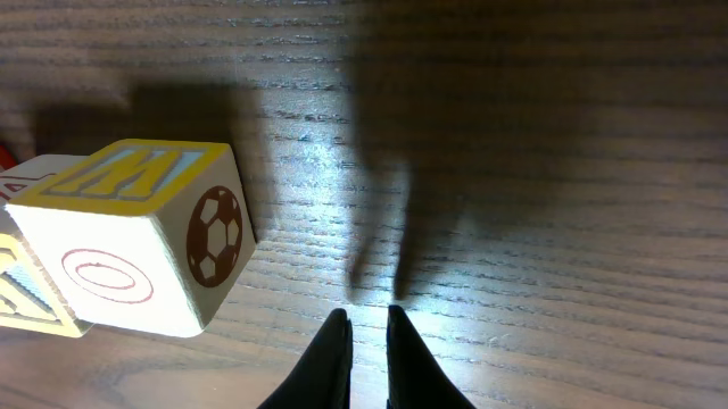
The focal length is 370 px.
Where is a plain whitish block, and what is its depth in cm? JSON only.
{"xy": [134, 222], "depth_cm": 6.0}
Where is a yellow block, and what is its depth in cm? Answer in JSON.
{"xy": [130, 177], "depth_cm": 7.0}
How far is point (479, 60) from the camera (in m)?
0.063
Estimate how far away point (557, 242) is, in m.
0.079
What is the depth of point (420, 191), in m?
0.079
